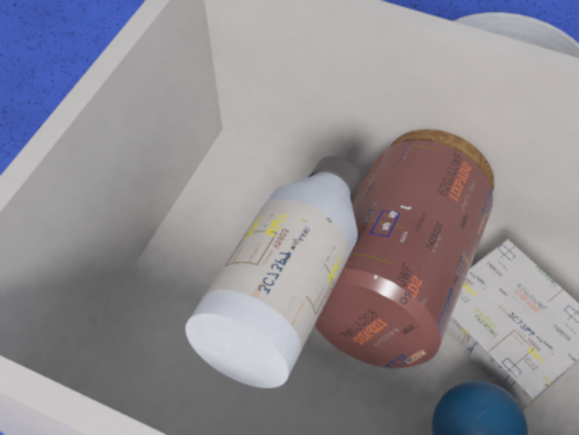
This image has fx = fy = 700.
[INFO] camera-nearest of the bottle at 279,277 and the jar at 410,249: The bottle
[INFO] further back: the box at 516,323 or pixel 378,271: The box at 516,323
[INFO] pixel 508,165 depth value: 48.2cm
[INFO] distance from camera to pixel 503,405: 41.2cm
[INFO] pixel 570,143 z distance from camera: 44.3cm
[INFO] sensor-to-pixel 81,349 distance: 49.1cm
